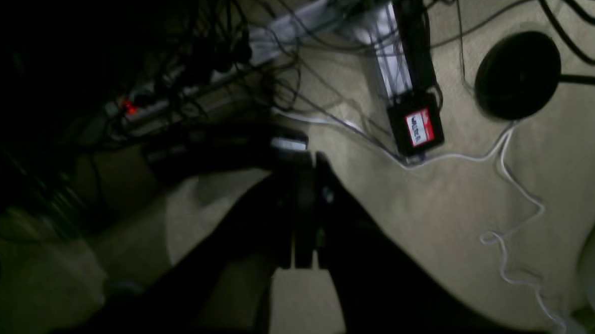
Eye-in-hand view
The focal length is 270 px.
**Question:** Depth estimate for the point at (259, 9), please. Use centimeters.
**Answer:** 51.4cm

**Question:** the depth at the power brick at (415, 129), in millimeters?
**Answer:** 577mm

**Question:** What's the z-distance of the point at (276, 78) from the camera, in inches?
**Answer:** 23.8in

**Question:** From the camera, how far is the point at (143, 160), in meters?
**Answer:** 0.620m

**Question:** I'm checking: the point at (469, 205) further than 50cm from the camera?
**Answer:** yes

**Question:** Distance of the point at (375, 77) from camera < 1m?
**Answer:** yes

